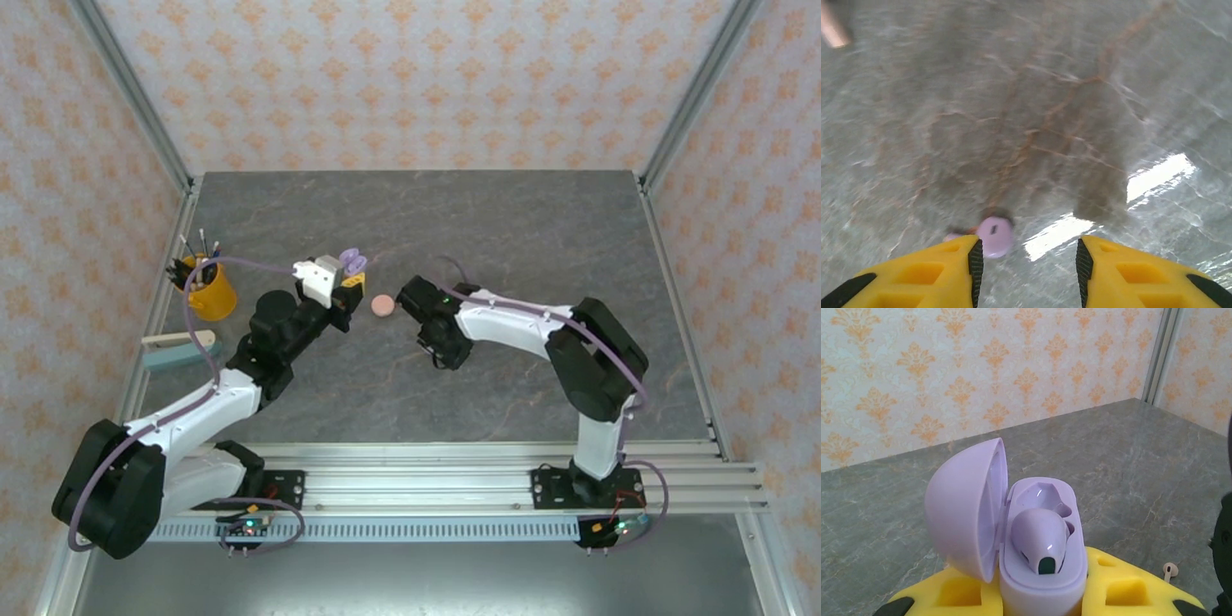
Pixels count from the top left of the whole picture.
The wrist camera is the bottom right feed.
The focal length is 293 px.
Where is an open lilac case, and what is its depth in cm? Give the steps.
Position in the image: (964, 510)
Endpoints: (948, 459), (1081, 602)
Size in pixels = sqrt((1081 - 948)**2 + (602 - 459)**2) = 195 px
Physical size ~ 4.5 cm
Distance = focal length * physical size / size in pixels = 293 * 4.5 / 195 = 6.8 cm
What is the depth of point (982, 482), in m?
0.065
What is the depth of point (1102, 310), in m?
0.640
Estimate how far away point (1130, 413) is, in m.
0.740
